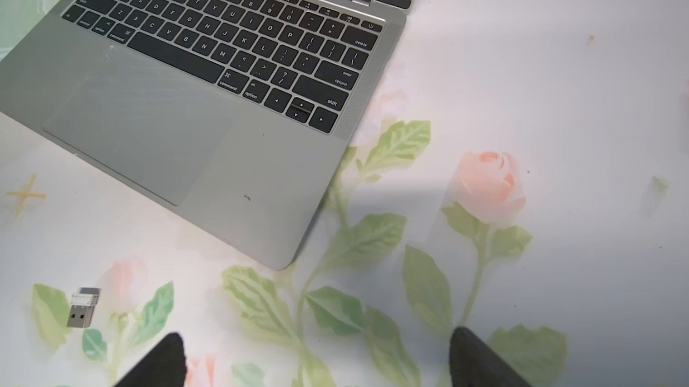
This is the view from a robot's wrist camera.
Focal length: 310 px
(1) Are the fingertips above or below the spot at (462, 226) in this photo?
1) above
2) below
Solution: 2
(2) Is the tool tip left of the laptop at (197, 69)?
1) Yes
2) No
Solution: 2
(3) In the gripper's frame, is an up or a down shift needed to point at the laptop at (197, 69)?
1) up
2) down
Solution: 1
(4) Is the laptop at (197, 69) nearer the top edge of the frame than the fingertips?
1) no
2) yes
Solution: 2
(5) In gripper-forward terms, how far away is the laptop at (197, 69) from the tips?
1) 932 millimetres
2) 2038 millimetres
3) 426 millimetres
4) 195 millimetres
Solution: 4
